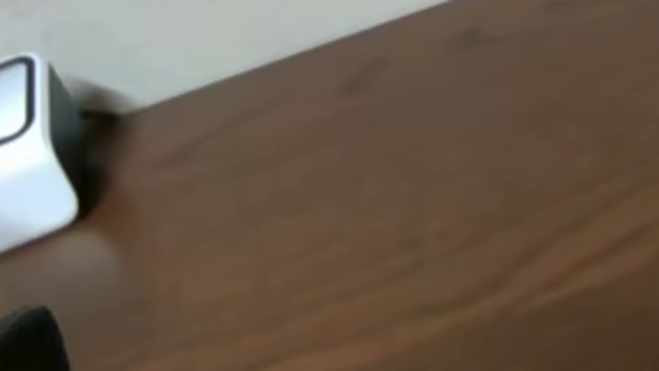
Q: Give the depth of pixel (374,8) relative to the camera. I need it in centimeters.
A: 58.9 cm
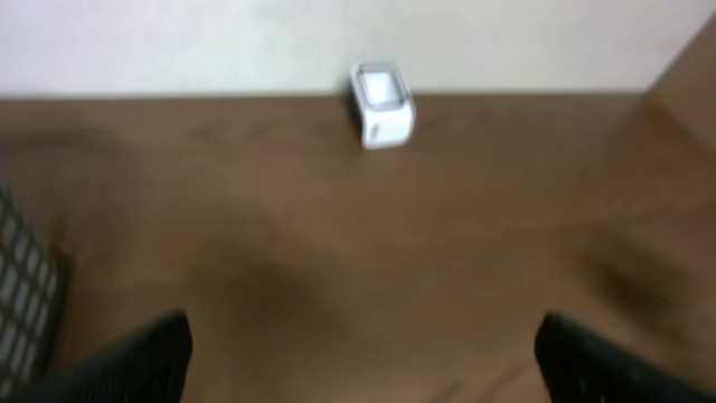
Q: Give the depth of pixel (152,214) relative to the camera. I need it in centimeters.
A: 47.5 cm
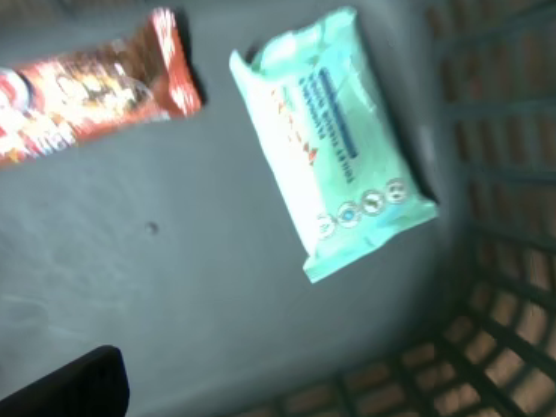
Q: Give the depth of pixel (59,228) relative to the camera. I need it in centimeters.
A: 27.6 cm
